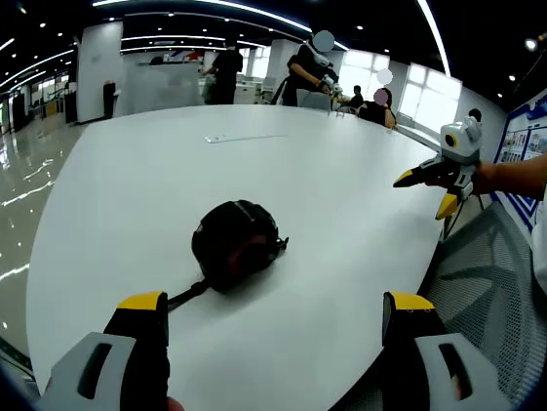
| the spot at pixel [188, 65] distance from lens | 35.2 inches |
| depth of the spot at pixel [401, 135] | 60.3 inches |
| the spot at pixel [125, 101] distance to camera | 29.8 inches |
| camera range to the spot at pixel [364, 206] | 15.5 inches |
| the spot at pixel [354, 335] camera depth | 6.9 inches |
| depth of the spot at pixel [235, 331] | 6.7 inches |
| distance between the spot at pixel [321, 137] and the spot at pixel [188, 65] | 33.4 inches |
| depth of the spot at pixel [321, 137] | 30.8 inches |
